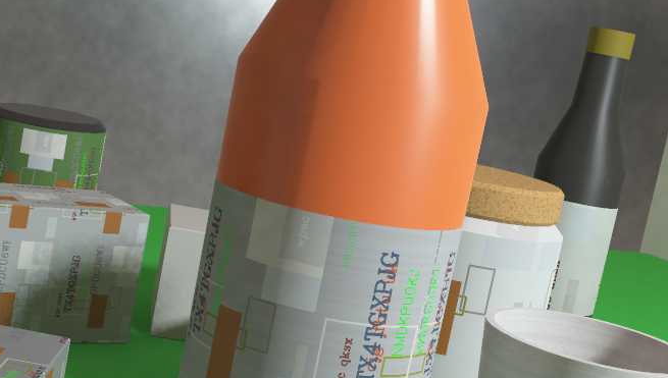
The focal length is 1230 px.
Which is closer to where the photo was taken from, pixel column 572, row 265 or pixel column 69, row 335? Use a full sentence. In the depth comparison of pixel column 572, row 265 and pixel column 69, row 335, the closer one is pixel column 69, row 335.
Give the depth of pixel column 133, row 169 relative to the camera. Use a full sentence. In this image, the depth of pixel column 133, row 169 is roughly 2.832 m.
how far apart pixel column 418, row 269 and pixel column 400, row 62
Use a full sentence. As the crow flies, pixel column 418, row 269 to pixel column 400, row 62 is 0.059 m.
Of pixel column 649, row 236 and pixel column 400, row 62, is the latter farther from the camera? Nope
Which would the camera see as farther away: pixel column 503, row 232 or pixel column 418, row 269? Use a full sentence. When pixel column 503, row 232 and pixel column 418, row 269 are compared by camera distance, the farther is pixel column 503, row 232.
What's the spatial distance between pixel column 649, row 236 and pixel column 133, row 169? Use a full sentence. In the real scene, pixel column 649, row 236 and pixel column 133, row 169 are separated by 1.585 m, point to point.
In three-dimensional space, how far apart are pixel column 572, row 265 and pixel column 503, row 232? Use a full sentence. Pixel column 572, row 265 and pixel column 503, row 232 sit about 0.341 m from each other.
